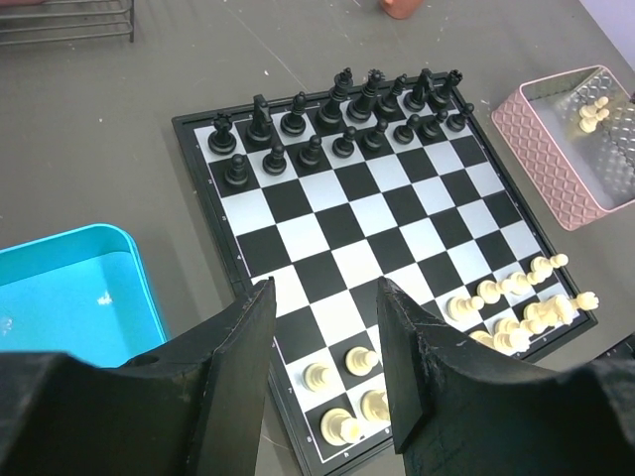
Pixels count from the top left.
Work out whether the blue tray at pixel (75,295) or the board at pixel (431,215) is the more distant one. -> The board
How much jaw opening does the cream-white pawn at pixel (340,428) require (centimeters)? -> 2.4 cm
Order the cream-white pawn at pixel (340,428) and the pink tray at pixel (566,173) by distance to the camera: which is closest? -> The cream-white pawn
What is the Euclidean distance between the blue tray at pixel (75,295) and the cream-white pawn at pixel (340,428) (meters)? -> 0.212 m
